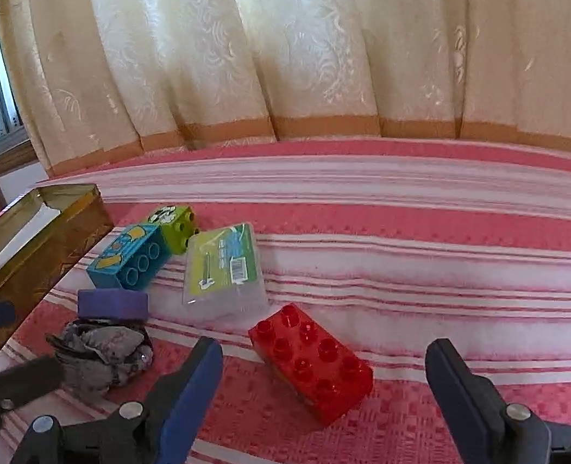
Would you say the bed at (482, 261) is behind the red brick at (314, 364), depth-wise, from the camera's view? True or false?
true
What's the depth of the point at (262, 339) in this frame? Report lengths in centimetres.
approximately 16.8 cm
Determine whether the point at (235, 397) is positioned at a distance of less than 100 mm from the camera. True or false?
false
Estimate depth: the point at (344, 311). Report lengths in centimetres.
approximately 19.7 cm
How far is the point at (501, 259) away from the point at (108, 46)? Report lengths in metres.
approximately 0.582 m
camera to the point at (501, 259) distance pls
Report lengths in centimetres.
approximately 20.6 cm
